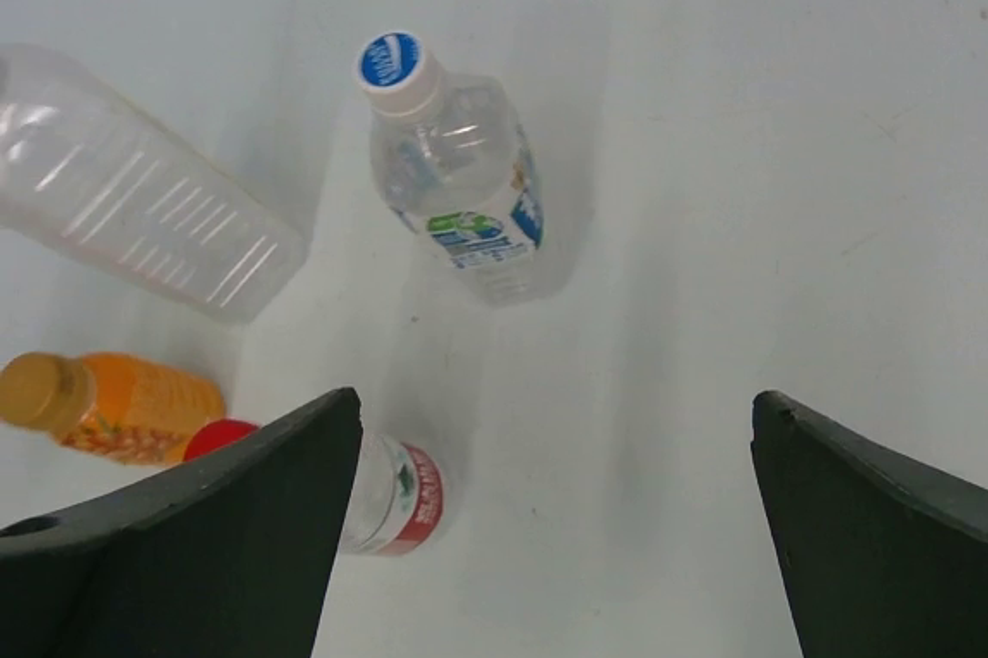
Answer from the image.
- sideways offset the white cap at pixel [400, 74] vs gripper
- left by 5.8 cm
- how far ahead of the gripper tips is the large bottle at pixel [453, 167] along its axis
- 15.1 cm
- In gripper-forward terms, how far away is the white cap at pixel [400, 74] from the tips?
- 14.9 cm
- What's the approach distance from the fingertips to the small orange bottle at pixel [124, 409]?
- 11.7 cm
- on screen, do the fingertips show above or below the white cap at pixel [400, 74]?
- below
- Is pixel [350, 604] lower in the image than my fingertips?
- yes
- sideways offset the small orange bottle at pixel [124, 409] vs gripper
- left by 23.9 cm
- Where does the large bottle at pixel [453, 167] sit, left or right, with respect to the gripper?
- left
